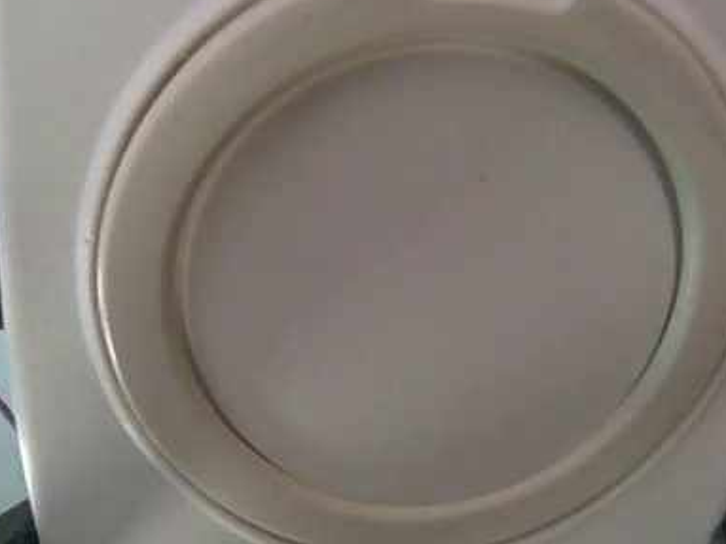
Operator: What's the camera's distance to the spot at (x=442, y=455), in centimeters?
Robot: 7 centimeters.
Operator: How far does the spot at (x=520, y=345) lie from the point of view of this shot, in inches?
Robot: 3 inches.
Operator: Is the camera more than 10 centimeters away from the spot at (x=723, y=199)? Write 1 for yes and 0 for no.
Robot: 0
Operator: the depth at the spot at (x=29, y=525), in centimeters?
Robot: 8 centimeters.
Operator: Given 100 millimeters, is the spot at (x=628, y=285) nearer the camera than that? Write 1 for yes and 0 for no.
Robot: 1
